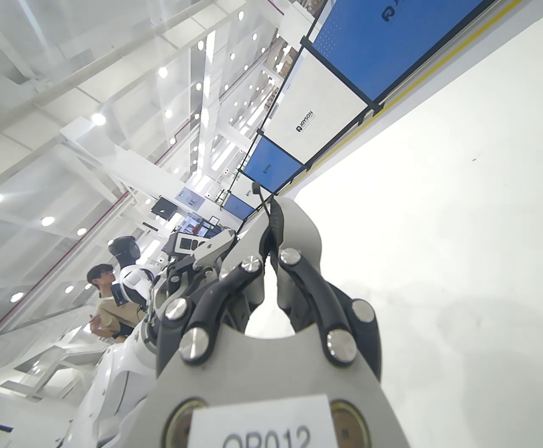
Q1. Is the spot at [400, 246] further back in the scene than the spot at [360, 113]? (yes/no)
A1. No

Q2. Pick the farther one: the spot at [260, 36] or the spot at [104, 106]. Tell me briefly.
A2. The spot at [260, 36].

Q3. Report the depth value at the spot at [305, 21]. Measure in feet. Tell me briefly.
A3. Its depth is about 12.8 feet.

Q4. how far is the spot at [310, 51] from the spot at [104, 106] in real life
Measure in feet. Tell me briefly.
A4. Estimated: 9.6 feet.

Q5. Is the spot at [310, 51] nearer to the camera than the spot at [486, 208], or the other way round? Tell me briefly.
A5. The spot at [486, 208] is nearer the lens.

